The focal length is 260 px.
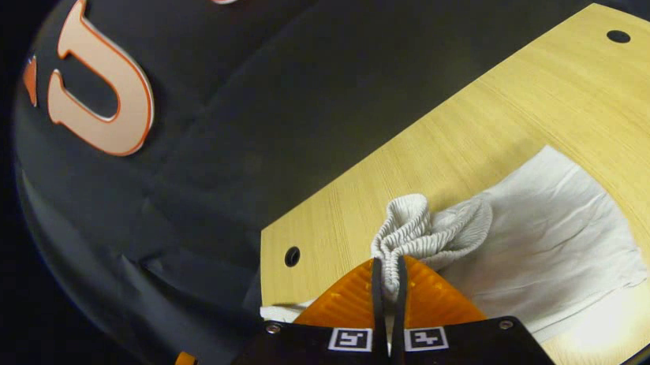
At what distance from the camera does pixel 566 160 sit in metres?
0.22

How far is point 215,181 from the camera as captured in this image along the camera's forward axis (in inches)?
19.10

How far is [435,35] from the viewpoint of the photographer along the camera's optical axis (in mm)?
288

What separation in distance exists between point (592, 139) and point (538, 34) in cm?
31.0

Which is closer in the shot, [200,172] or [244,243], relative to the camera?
[200,172]

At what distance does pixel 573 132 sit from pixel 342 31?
0.37 metres

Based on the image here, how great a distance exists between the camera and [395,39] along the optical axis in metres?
0.29

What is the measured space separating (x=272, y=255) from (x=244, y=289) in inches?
14.84

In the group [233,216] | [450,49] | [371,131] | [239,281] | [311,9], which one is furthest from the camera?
[239,281]

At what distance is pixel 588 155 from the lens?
0.638ft

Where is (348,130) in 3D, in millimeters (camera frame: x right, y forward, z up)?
(39, 423, 101)

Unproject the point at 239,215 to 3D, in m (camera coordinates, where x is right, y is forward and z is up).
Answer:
(-0.215, 0.599, -0.096)

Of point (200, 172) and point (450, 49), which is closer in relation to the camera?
point (450, 49)

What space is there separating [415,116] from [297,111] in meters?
0.22

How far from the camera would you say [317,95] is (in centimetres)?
35.6

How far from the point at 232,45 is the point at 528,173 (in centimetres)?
44.2

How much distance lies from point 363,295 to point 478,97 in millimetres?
466

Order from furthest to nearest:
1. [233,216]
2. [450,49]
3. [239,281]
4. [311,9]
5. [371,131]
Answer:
[239,281] → [233,216] → [371,131] → [450,49] → [311,9]

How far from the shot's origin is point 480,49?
1.026ft

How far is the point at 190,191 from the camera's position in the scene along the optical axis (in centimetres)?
49.9

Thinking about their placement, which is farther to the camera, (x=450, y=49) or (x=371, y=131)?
(x=371, y=131)

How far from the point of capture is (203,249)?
2.259 feet

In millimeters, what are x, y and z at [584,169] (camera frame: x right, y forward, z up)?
(326, 195, 4)
